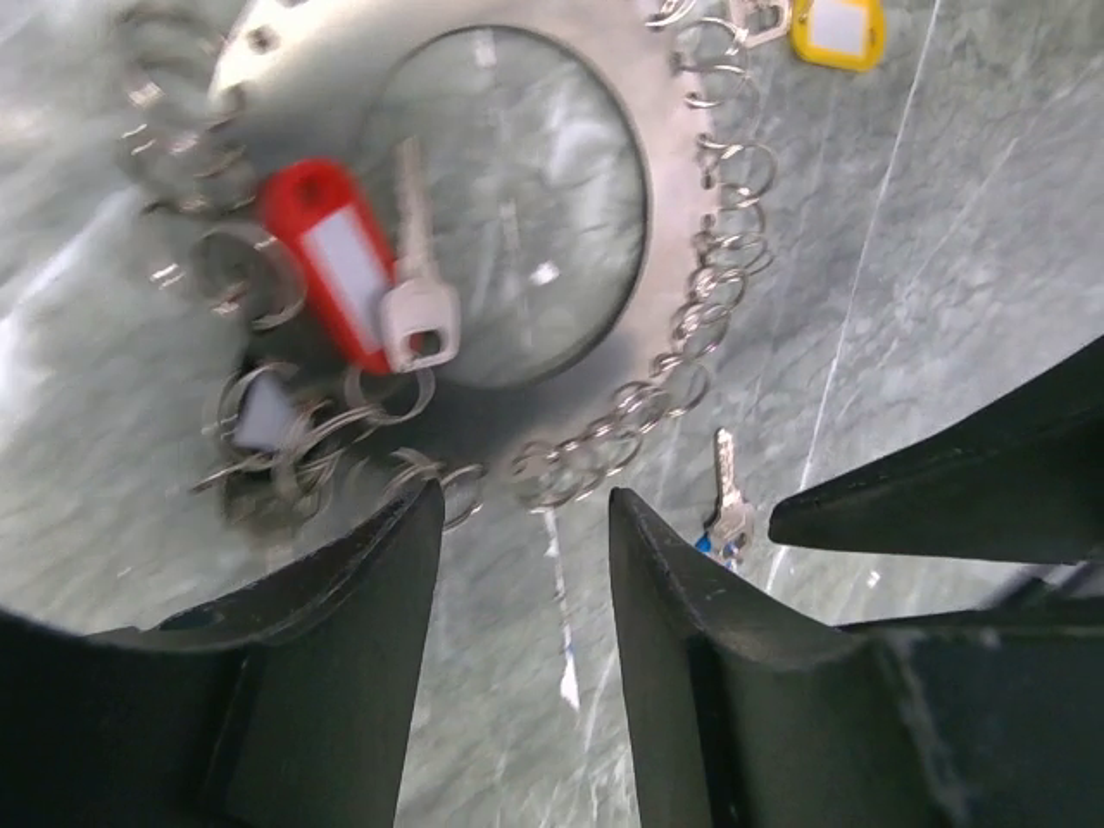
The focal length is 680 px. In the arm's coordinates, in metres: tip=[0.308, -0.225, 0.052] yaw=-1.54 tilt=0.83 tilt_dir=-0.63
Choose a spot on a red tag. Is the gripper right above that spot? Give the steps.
Red tag: at (316, 211)
Spot straight below the gripper: (445, 451)
Offset right in the picture ≈ -0.033 m
Offset up in the picture ≈ 0.060 m
Picture right, in the arm's axes = (cos(yaw), sin(yaw)) = (cos(-1.54), sin(-1.54)) = (0.031, -1.000)
Picture up, in the arm's axes = (-sin(yaw), cos(yaw)) = (1.000, 0.031)
Move = offset right · picture right + offset up · picture up = -0.033 · (0.031, -1.000) + 0.060 · (1.000, 0.031) = (0.059, 0.035) m
Goal = tip + move = (0.308, -0.225) + (0.059, 0.035) = (0.367, -0.190) m
Length of the move = √(0.059² + 0.035²) = 0.069 m
Lined up (within 0.02 m)? 0.069 ≥ 0.02, so no
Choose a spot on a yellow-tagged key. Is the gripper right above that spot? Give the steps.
Yellow-tagged key: at (837, 33)
Spot straight below the gripper: (445, 451)
Offset right in the picture ≈ 0.135 m
Offset up in the picture ≈ 0.121 m
Picture right, in the arm's axes = (cos(yaw), sin(yaw)) = (cos(-1.54), sin(-1.54)) = (0.031, -1.000)
Picture up, in the arm's axes = (-sin(yaw), cos(yaw)) = (1.000, 0.031)
Move = offset right · picture right + offset up · picture up = 0.135 · (0.031, -1.000) + 0.121 · (1.000, 0.031) = (0.125, -0.131) m
Goal = tip + move = (0.308, -0.225) + (0.125, -0.131) = (0.433, -0.356) m
Length of the move = √(0.125² + (-0.131)²) = 0.181 m
Lined up (within 0.02 m)? 0.181 ≥ 0.02, so no
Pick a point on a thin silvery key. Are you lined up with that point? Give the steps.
Thin silvery key: at (420, 309)
Spot straight below the gripper: (445, 451)
Offset right in the picture ≈ -0.009 m
Offset up in the picture ≈ 0.038 m
Picture right, in the arm's axes = (cos(yaw), sin(yaw)) = (cos(-1.54), sin(-1.54)) = (0.031, -1.000)
Picture up, in the arm's axes = (-sin(yaw), cos(yaw)) = (1.000, 0.031)
Move = offset right · picture right + offset up · picture up = -0.009 · (0.031, -1.000) + 0.038 · (1.000, 0.031) = (0.038, 0.010) m
Goal = tip + move = (0.308, -0.225) + (0.038, 0.010) = (0.346, -0.215) m
Length of the move = √(0.038² + 0.010²) = 0.039 m
Lined up (within 0.02 m)? 0.039 ≥ 0.02, so no
